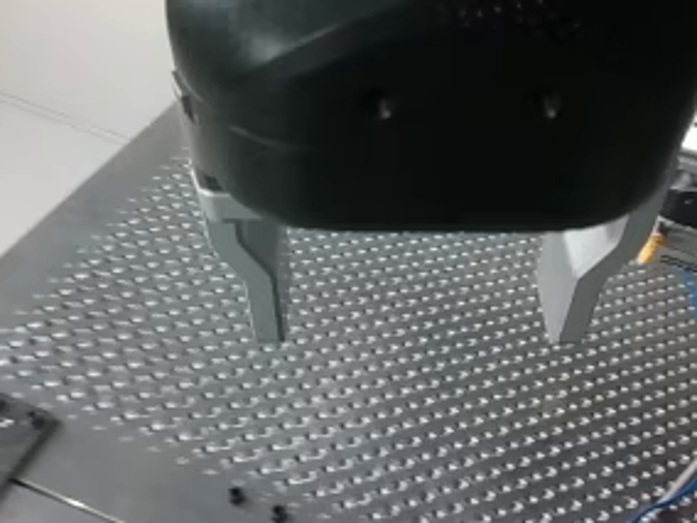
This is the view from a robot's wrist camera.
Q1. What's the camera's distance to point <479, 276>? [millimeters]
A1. Its depth is about 692 mm.

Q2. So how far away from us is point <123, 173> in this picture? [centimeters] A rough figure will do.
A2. I'd estimate 70 cm.

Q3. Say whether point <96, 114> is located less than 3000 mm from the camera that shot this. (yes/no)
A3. Yes

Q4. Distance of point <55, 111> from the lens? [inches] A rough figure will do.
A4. Looks like 75 in.

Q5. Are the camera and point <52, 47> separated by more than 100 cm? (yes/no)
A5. Yes

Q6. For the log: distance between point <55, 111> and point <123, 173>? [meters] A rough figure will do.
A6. Looks like 1.35 m.

